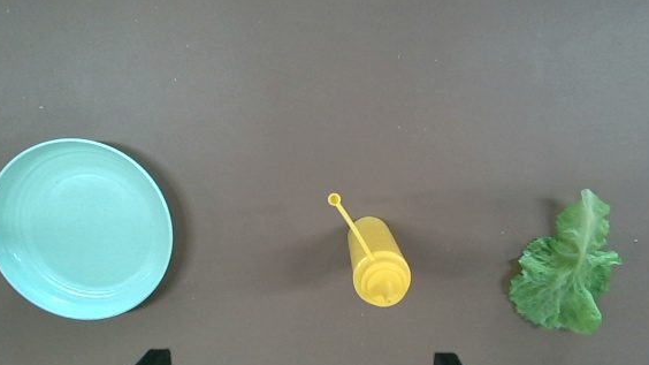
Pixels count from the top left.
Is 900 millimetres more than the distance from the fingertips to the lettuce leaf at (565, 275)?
yes
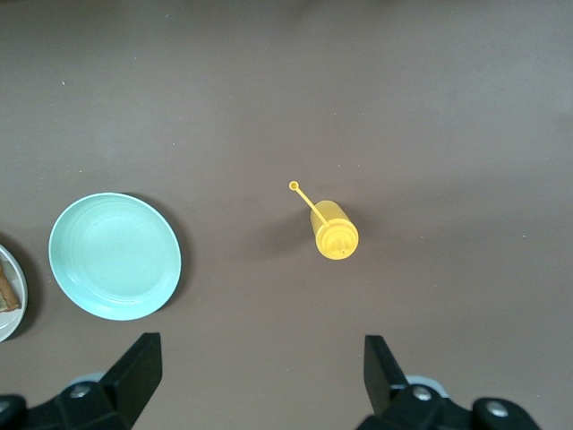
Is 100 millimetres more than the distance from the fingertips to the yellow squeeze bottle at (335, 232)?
no
